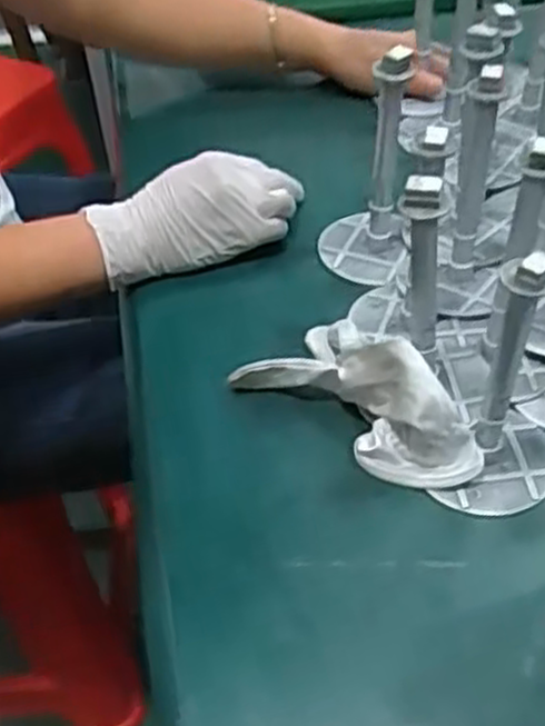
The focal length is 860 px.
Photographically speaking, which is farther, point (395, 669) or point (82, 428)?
point (82, 428)

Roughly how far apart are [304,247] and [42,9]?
15.69 inches

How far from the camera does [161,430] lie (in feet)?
1.964

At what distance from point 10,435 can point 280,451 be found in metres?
0.297

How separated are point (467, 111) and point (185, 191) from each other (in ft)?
0.739

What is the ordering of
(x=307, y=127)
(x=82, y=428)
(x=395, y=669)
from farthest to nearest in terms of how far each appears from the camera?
(x=307, y=127), (x=82, y=428), (x=395, y=669)

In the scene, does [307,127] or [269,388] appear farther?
[307,127]

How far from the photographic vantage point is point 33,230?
665 millimetres

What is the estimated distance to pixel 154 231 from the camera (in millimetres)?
696

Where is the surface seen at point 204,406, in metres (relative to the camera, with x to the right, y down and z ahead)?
(-0.048, 0.033, 0.607)

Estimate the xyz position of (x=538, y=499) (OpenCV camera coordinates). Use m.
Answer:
(0.168, 0.087, 0.529)

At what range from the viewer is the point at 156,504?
56.0 centimetres

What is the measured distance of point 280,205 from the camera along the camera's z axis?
2.355 feet

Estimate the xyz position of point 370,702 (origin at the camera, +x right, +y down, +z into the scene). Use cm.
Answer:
(5.2, 17.8, 42.9)

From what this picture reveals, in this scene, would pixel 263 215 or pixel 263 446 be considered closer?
pixel 263 446

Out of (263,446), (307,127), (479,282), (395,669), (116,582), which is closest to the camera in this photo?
(395,669)

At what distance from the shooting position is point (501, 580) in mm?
488

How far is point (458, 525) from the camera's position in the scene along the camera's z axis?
1.694 feet

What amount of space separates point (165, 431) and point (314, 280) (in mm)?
189

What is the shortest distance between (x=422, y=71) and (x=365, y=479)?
1.573ft

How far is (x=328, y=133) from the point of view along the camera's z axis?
89.8 cm

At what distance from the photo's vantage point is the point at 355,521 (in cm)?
52.3

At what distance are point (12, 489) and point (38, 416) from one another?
0.103m
